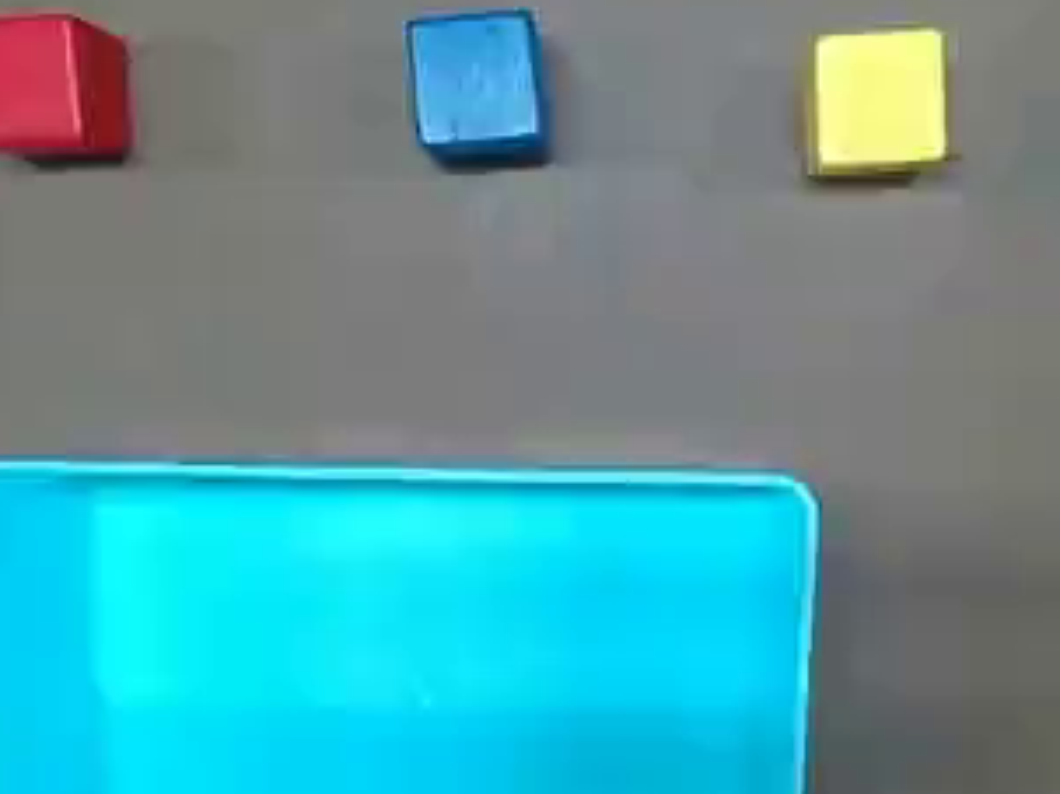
1. Which side of the red block at column 40, row 71, left or right in the camera view, faces away from the blue block at column 474, row 61?
[A] left [B] right
[A] left
2. If this photo were flipped vertically, top to bottom, would the yellow block at column 879, row 82 be on the right or left side of the blue block at column 474, row 61?
[A] right [B] left
[A] right
3. Scanning the image left to right, which of the red block at column 40, row 71 or the yellow block at column 879, row 82 would the arm reach last?
[A] the red block [B] the yellow block
[B] the yellow block
